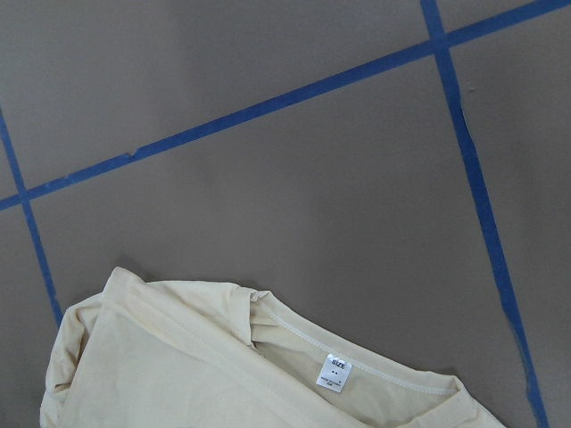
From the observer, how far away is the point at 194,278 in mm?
356

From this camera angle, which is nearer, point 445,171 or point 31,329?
point 445,171

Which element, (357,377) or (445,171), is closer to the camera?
(445,171)

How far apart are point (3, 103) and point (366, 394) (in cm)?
41.8

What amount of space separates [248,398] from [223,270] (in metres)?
0.109

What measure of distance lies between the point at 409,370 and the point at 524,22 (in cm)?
25.6

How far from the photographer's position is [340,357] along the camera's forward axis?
324mm

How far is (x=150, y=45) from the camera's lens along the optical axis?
0.346 metres

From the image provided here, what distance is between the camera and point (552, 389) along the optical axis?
0.287 metres

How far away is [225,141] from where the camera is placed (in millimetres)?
336

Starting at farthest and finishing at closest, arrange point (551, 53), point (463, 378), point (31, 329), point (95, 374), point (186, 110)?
1. point (31, 329)
2. point (95, 374)
3. point (186, 110)
4. point (463, 378)
5. point (551, 53)

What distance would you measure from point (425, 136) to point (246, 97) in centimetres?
14.0

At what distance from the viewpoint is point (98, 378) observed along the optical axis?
0.386 metres

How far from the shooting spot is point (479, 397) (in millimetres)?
301

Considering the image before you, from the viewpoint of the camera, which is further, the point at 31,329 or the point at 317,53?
the point at 31,329

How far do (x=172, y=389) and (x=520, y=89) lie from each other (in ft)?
1.197

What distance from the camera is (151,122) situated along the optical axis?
0.352m

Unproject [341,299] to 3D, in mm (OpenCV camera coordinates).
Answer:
(43, 68, 322)

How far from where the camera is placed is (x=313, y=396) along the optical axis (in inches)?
12.65

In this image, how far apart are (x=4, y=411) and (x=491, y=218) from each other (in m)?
0.508

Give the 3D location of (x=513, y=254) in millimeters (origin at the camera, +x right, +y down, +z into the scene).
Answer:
(157, 29, 286)

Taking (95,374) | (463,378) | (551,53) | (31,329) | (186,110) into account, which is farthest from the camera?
(31,329)

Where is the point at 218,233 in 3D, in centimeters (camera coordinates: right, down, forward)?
(-5.7, 1.7, 34.5)
